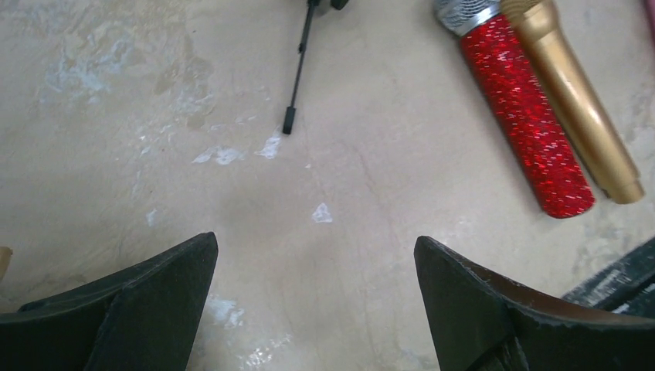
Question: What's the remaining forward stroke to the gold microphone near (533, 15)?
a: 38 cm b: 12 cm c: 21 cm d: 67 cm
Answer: c

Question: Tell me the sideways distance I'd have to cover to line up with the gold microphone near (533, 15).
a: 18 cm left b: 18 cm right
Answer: b

